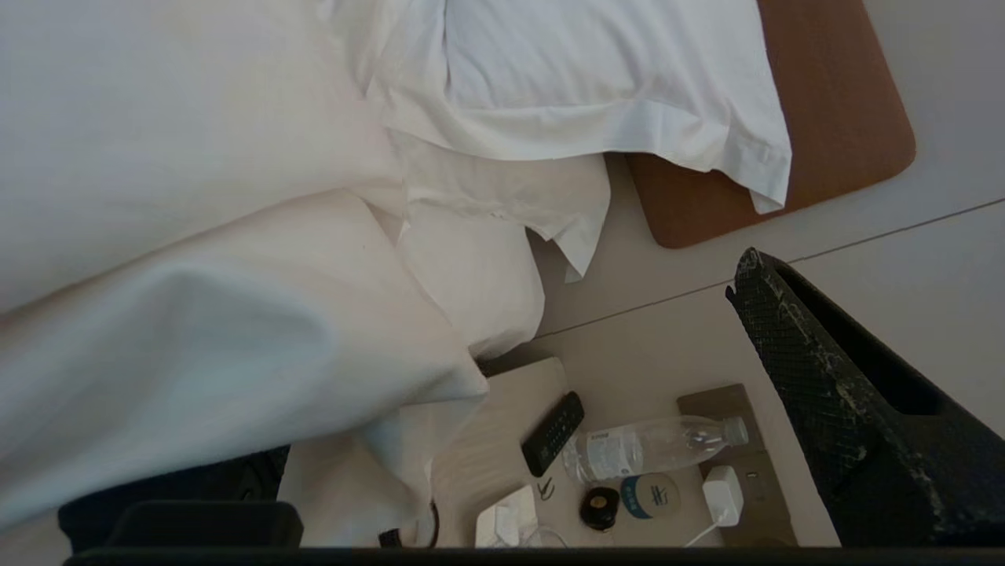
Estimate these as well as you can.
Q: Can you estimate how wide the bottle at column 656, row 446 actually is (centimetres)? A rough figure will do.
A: It measures about 6 cm.
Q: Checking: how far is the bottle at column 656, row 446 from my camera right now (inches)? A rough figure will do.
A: Looks like 26 in.
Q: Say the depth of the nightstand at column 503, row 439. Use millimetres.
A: Roughly 609 mm from the viewpoint.
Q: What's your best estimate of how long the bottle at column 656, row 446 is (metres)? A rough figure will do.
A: Best guess, 0.25 m.
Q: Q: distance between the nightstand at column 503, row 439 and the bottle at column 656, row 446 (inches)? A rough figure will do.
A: They're about 8 in apart.
